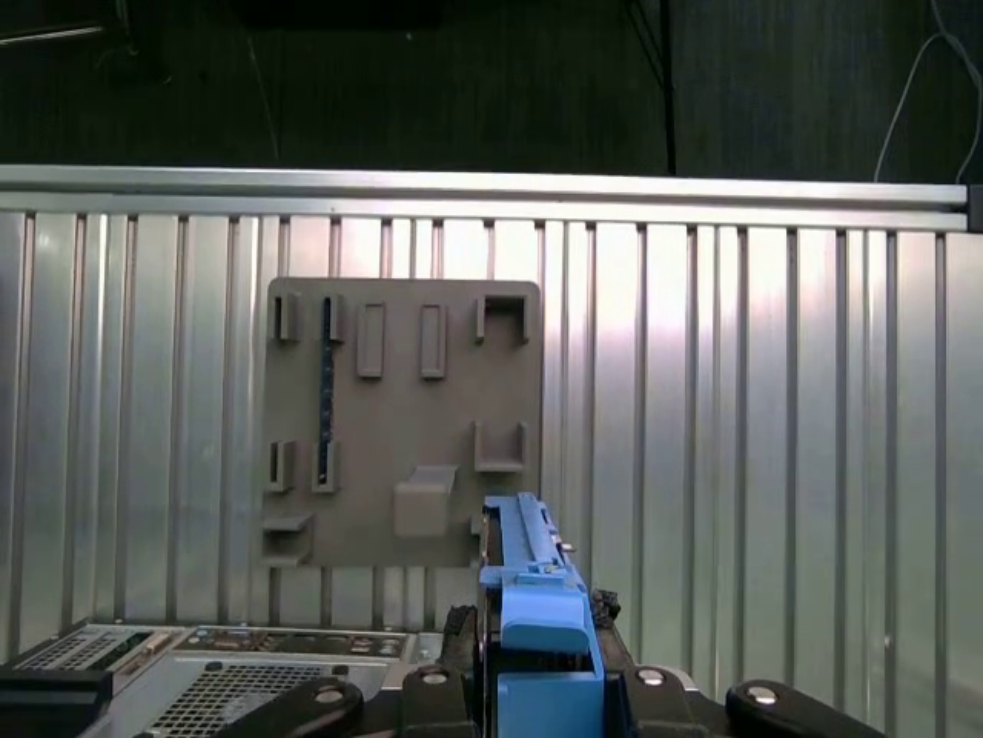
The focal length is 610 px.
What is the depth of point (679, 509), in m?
0.469
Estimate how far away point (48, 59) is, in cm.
129.9
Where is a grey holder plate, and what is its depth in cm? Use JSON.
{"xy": [401, 392], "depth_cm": 45.8}
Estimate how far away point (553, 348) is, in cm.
47.1
